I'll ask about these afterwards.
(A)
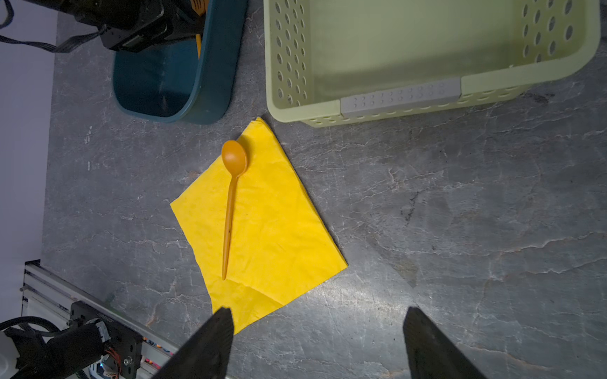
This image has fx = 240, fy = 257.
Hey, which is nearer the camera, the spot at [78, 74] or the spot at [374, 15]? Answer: the spot at [374, 15]
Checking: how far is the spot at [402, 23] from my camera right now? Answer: about 229 mm
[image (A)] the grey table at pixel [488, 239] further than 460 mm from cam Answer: nope
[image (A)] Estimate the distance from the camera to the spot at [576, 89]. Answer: about 176 mm
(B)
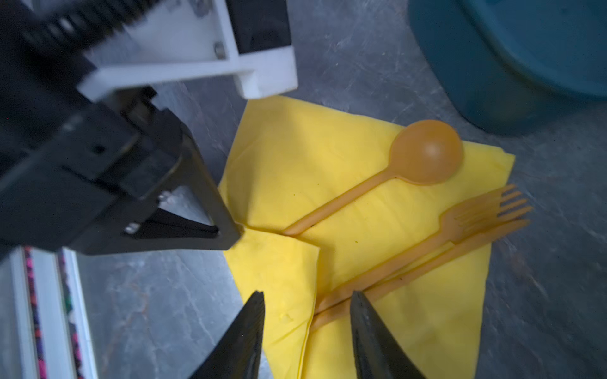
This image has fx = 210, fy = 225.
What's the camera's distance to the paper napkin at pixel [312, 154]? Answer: about 168 mm
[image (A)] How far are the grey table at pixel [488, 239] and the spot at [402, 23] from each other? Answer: about 212 mm
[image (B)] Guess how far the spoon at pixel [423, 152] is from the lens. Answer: about 142 mm
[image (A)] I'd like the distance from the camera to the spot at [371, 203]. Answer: about 247 mm
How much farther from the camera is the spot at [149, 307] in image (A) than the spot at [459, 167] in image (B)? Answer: 261 mm
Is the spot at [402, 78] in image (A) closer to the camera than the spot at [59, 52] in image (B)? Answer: nope
